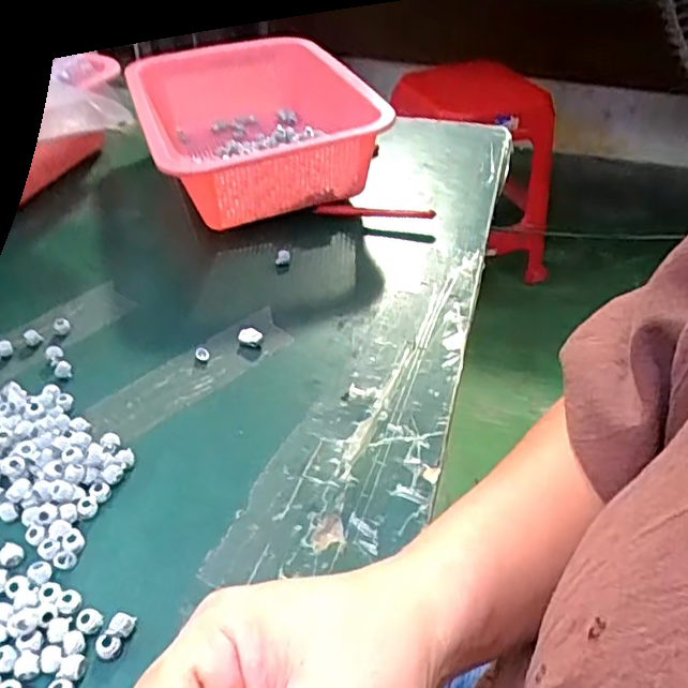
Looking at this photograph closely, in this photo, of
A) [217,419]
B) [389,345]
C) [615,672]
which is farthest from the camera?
[389,345]

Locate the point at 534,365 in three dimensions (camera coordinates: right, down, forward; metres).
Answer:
(0.435, 0.050, 1.467)

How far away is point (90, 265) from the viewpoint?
0.496m

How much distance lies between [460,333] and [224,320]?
0.163 m

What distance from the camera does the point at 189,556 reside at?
0.321m

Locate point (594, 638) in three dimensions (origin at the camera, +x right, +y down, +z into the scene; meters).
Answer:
(0.066, 0.078, 0.170)

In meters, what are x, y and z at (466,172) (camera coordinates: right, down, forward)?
(0.114, -0.160, 0.596)

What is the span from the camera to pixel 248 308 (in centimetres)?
45.6

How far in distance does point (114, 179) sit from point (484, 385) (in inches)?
37.88

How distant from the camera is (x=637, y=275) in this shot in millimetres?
1759

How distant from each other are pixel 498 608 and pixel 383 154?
1.562 ft

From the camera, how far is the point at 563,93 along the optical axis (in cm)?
186.4

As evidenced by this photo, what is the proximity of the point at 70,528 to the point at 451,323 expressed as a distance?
0.889 ft

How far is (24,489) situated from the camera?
0.338m

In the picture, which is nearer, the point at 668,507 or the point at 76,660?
the point at 668,507

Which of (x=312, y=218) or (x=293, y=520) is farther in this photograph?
(x=312, y=218)

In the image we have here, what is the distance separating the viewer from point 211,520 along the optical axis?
0.337 m

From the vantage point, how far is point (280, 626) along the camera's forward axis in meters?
0.195

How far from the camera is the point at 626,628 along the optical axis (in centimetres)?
16.1

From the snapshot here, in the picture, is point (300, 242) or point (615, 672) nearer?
point (615, 672)

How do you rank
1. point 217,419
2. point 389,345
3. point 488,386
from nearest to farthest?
point 217,419 < point 389,345 < point 488,386

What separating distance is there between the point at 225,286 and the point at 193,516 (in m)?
0.192

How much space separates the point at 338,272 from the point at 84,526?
0.250 m
